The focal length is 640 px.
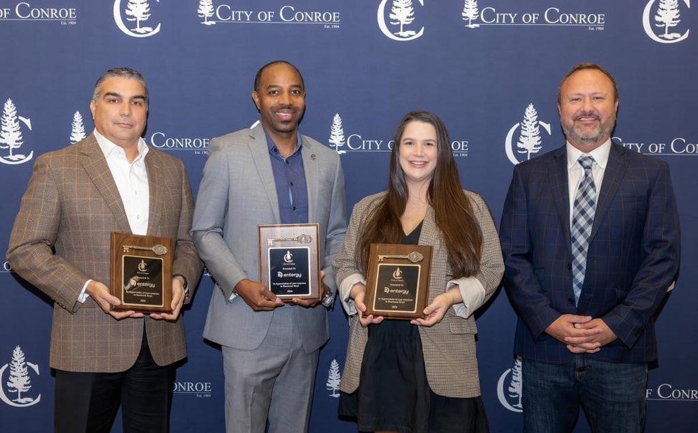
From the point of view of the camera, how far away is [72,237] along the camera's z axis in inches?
113

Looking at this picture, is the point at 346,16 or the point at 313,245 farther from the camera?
the point at 346,16

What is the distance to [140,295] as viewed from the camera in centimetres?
277

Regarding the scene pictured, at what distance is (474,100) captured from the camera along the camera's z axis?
382 cm

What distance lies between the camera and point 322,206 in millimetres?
3225

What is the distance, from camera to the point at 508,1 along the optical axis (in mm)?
3783

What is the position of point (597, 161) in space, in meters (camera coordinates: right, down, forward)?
(1.19, -0.26, 3.05)

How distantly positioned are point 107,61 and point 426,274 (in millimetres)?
2355

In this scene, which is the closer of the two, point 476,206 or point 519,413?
point 476,206

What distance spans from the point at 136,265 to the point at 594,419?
7.21ft

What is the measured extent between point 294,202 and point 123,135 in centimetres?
86

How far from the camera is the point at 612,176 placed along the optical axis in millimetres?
2955

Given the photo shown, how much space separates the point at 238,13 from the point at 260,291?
175cm

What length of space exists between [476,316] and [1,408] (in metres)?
2.99

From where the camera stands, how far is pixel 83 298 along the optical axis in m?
2.79

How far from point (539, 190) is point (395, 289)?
90 centimetres

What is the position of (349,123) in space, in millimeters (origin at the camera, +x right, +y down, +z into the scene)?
(2, -558, 3832)

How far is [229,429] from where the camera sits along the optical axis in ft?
10.3

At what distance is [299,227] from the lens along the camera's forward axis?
297 cm

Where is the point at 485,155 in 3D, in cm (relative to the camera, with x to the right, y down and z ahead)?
(83, -37, 385)

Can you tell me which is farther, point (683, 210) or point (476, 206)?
point (683, 210)
